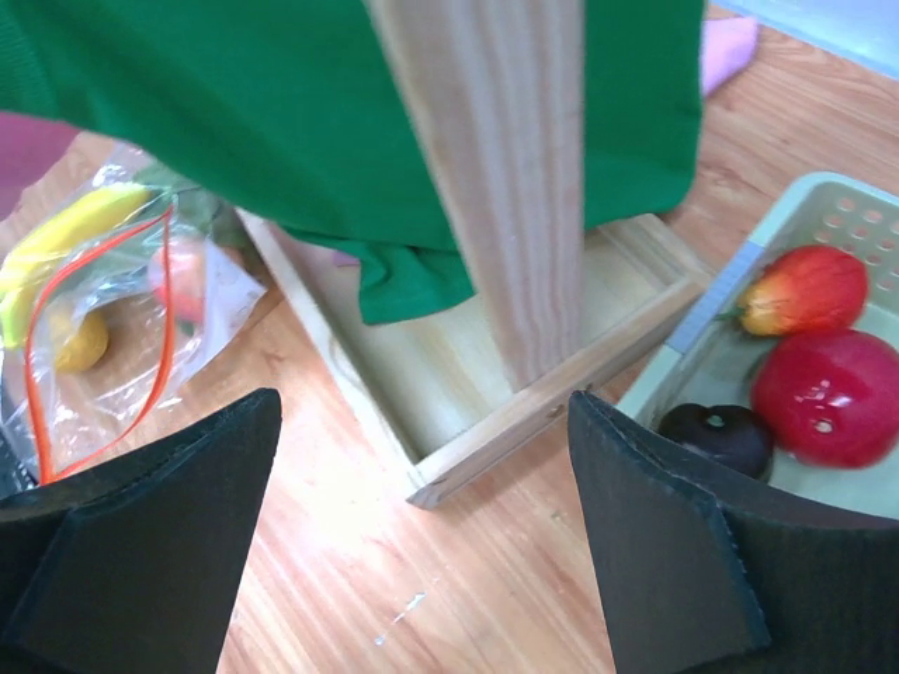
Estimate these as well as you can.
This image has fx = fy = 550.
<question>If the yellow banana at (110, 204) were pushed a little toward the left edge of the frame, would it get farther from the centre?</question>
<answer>yes</answer>
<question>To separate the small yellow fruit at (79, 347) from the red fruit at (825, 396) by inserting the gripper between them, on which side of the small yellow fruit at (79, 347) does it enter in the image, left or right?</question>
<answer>right</answer>
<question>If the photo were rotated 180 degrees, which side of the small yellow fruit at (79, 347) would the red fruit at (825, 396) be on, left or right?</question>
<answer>left</answer>
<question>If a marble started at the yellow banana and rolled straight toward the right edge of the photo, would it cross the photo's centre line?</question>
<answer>yes</answer>
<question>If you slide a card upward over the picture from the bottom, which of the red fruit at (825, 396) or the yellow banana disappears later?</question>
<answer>the yellow banana</answer>
